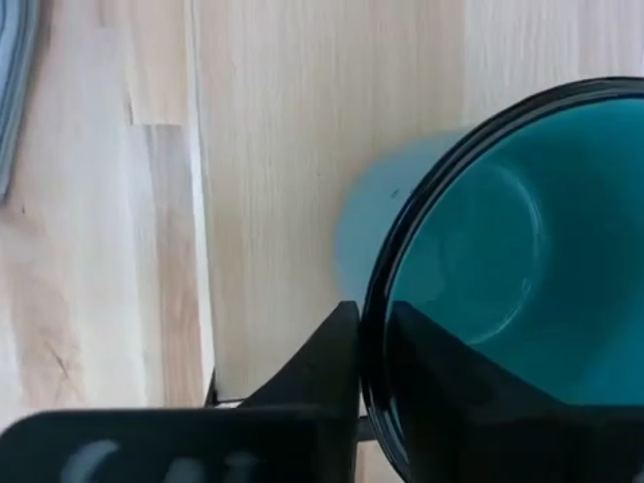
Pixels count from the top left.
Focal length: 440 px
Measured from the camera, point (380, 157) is 18.7 cm away.
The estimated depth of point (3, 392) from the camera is 32.5 cm.
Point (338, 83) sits 17.8 cm from the camera.
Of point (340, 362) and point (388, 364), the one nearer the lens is point (340, 362).
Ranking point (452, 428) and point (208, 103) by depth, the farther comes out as point (208, 103).
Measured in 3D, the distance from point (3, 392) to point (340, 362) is 36.2 cm.
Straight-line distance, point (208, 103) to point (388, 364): 12.9 cm.
